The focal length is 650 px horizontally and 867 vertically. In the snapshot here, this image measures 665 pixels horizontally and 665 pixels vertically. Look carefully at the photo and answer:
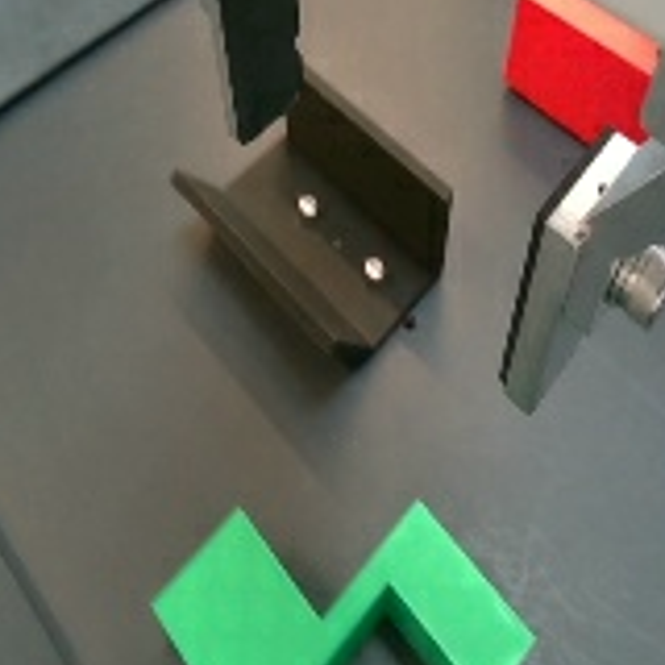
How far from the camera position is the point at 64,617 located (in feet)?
0.922

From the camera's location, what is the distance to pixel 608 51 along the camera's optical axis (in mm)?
355

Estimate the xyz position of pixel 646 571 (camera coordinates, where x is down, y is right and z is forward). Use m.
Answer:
(0.079, 0.139, 0.280)

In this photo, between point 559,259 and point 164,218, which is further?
point 164,218

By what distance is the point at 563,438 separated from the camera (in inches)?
12.21

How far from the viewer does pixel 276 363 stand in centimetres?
33.5

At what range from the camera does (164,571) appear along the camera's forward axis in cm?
28.8

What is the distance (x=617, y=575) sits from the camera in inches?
11.01

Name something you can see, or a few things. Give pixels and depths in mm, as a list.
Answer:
- fixture [326,222]: 366 mm

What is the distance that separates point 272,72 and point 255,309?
0.602 ft

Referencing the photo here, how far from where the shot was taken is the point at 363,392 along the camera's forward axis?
32.6 centimetres

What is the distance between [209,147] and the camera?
40.7cm

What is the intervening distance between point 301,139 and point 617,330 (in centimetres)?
19.4

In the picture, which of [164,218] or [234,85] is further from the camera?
[164,218]

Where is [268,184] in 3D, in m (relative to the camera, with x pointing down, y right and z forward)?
(-0.064, -0.037, 0.379)

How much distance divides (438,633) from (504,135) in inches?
9.82

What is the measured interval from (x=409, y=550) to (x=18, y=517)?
18.2 cm
